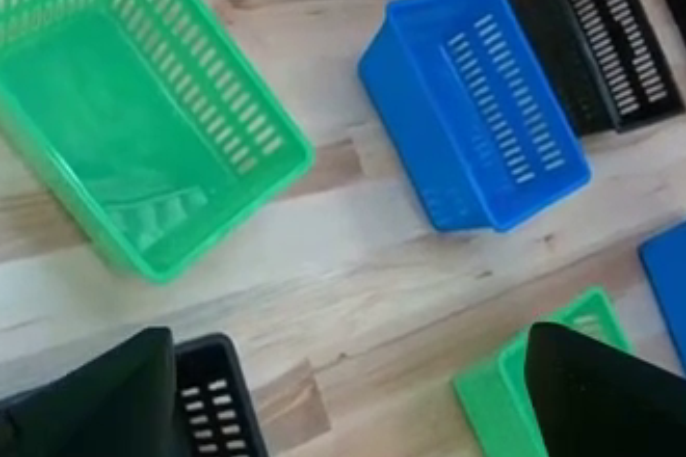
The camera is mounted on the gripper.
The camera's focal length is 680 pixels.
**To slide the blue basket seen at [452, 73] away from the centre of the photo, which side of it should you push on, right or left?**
left

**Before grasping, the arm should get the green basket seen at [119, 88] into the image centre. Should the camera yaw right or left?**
left

